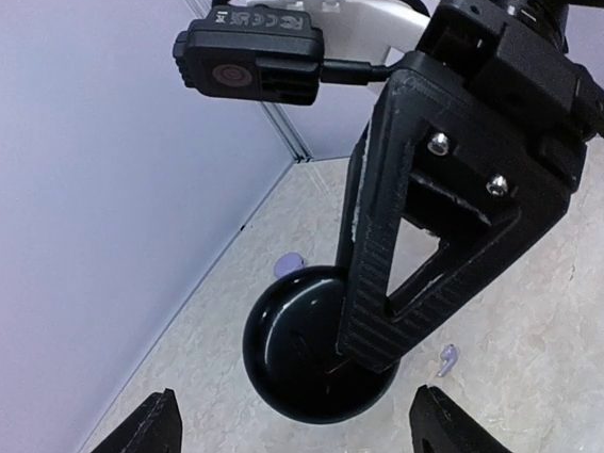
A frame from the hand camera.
<question>What distance is the spot at pixel (329, 272) from the camera at in millimetres? A rough figure will do. Say it as you would aloud.</question>
<answer>One hundred fourteen millimetres.</answer>
<question>What distance is the spot at pixel (112, 225) from the camera at in millimetres? A rough figure will do. Say it as you would aloud.</question>
<answer>Six hundred eleven millimetres.</answer>
<question>Please estimate how far the spot at pixel (61, 172) lies from the spot at pixel (13, 50). Report lengths in millimetres. A rough figure will do. Say it as you would aloud.</question>
<answer>Two hundred thirty-eight millimetres.</answer>
<question>Camera distance of the spot at pixel (267, 240) in millimetres? A rough figure will do. Say it as you would aloud.</question>
<answer>Six hundred ninety-one millimetres.</answer>
<question>Could you work out the distance between the spot at pixel (112, 225) and the spot at pixel (113, 208) in millimetres? A rough figure will do. Say it as you would aloud.</question>
<answer>Thirty-one millimetres.</answer>
